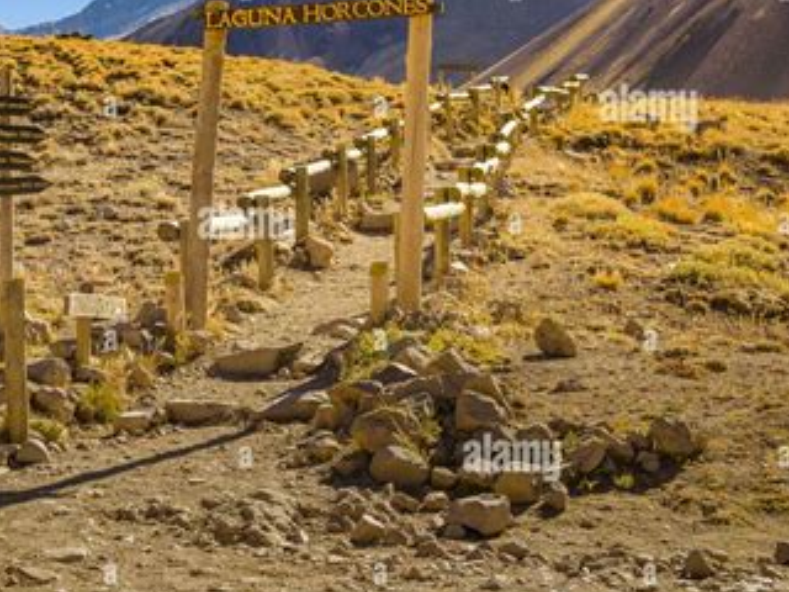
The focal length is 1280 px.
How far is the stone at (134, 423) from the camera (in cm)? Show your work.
Endpoints: (113, 424), (156, 419)
True size ≈ 38.0 cm
Apparent size = sqrt((156 - 113)^2 + (424 - 419)^2) = 43 px
Distance = focal length * true size / apparent size = 1280 * 38.0 / 43 = 1131.2 cm
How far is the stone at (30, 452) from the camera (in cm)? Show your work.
Endpoints: (13, 455), (51, 455)
True size ≈ 31.7 cm
Apparent size = 51 - 13 = 38 px
Distance = focal length * true size / apparent size = 1280 * 31.7 / 38 = 1067.8 cm
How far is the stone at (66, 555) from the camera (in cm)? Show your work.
Endpoints: (45, 556), (89, 553)
True size ≈ 28.7 cm
Apparent size = sqrt((89 - 45)^2 + (556 - 553)^2) = 44 px
Distance = focal length * true size / apparent size = 1280 * 28.7 / 44 = 834.9 cm
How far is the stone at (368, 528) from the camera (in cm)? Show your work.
Endpoints: (350, 530), (387, 530)
True size ≈ 24.2 cm
Apparent size = 387 - 350 = 37 px
Distance = focal length * true size / apparent size = 1280 * 24.2 / 37 = 837.2 cm
